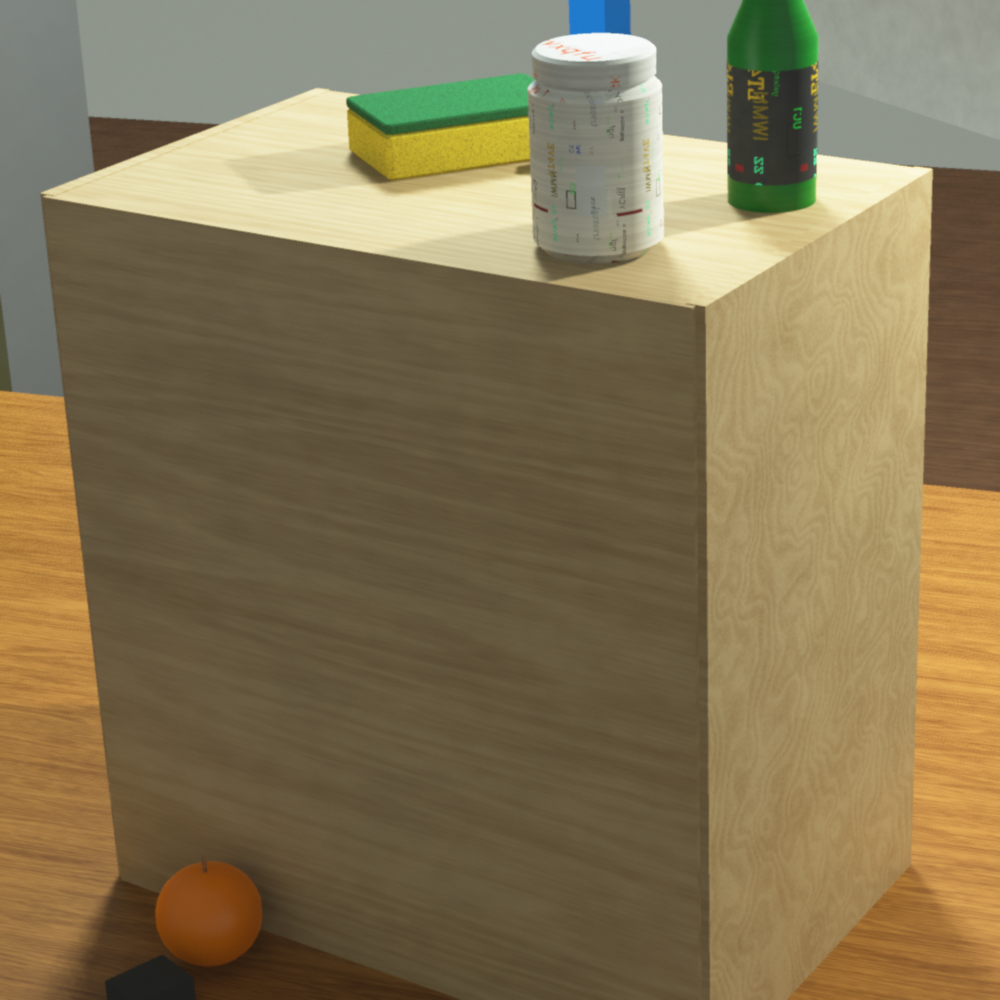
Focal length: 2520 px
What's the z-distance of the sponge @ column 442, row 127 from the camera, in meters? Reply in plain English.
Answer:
1.41m or so.
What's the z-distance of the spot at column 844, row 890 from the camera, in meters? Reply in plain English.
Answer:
1.48m or so.
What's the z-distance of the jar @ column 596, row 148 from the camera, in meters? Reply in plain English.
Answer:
1.23m or so.
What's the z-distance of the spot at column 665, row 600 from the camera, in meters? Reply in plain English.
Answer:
1.26m or so.
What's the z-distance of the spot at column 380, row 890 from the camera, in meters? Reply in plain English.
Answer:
1.46m or so.
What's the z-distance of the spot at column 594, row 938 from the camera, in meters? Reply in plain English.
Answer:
1.37m or so.
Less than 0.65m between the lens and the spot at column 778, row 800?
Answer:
No
